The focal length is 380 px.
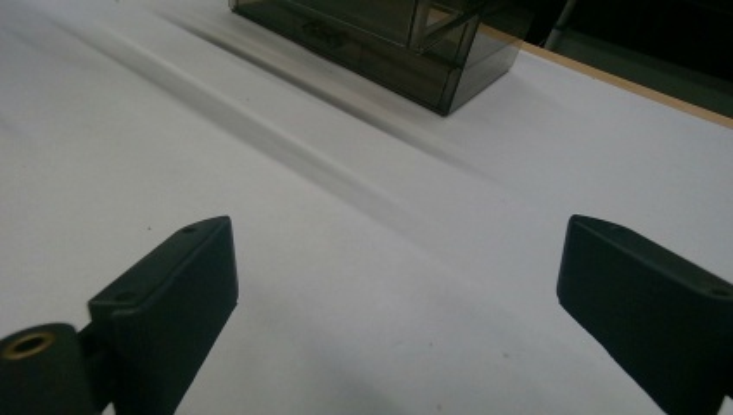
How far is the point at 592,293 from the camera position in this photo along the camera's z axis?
8.3 cm

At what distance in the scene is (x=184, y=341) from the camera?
7.1 cm

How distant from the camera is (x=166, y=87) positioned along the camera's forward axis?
0.241 m

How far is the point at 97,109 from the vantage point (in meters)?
0.214

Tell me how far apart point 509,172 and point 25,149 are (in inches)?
10.31

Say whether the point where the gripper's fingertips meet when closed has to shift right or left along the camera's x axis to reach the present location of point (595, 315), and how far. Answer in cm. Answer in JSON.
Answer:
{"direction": "right", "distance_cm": 4.2}

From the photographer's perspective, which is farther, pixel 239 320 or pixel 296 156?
pixel 296 156

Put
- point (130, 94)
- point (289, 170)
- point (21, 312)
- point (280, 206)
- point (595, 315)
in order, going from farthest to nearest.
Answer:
1. point (130, 94)
2. point (289, 170)
3. point (280, 206)
4. point (21, 312)
5. point (595, 315)

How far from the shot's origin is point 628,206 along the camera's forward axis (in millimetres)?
229

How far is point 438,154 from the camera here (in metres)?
0.235

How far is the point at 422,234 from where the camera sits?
7.27 inches

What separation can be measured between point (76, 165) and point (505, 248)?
21.4 centimetres

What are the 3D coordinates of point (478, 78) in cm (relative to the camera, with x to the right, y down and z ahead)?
(8.4, -9.6, 28.0)

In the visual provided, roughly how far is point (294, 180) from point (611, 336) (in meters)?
0.155

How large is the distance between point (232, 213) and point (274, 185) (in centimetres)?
2.7

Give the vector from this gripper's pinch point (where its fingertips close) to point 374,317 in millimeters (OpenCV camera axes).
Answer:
(-5, 37, 36)

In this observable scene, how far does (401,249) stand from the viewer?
175mm

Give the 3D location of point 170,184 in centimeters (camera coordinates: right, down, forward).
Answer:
(-9.5, -1.1, 18.2)

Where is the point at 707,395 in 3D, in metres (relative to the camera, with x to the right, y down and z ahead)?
(0.056, 0.031, 0.061)

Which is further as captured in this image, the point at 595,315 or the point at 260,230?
the point at 260,230

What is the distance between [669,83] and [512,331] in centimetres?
178.9

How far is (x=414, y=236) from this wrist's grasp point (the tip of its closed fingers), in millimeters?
72

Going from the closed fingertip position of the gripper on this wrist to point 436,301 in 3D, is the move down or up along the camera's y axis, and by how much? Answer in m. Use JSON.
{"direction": "down", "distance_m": 0.033}

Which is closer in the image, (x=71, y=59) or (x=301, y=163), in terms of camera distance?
(x=301, y=163)

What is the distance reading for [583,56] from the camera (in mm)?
1541

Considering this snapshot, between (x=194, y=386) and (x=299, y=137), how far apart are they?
0.478ft

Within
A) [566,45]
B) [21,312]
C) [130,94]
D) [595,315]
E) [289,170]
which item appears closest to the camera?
[595,315]
